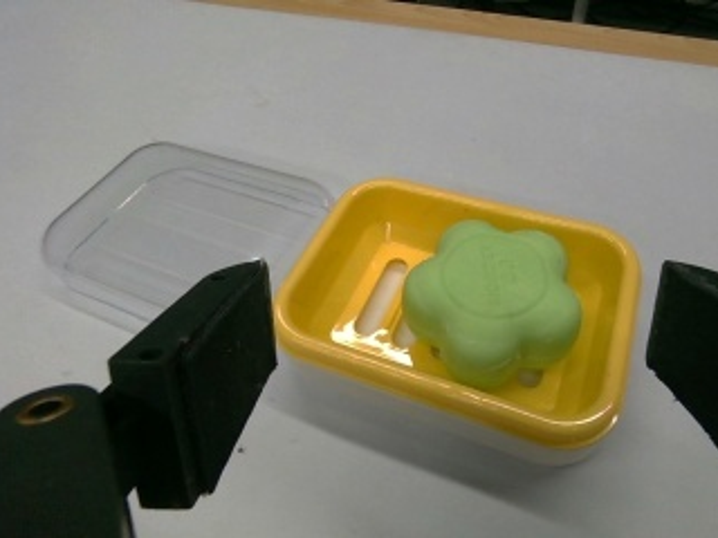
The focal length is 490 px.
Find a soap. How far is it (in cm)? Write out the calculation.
Position in the image: (494, 303)
Edge pixels: (440, 239), (555, 362)
Size in the image = sqrt((555 - 440)^2 + (362 - 239)^2) = 168 px
Real size ≈ 6.2 cm
Distance from the camera = focal length * real size / size in the image = 490 * 6.2 / 168 = 18.1 cm
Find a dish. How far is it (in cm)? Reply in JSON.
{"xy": [328, 238], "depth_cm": 20.6}
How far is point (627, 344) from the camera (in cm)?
16.8
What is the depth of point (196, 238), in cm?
25.6
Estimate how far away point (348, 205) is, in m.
0.216
